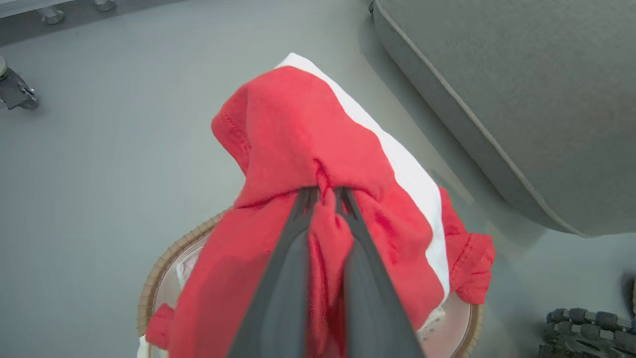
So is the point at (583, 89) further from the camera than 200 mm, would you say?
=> Yes
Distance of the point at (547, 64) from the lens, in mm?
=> 286 mm
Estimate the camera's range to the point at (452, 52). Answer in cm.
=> 37.8 cm
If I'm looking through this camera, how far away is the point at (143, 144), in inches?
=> 16.5 in
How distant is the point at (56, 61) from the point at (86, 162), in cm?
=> 24.7 cm
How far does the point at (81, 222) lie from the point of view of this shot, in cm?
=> 36.3 cm
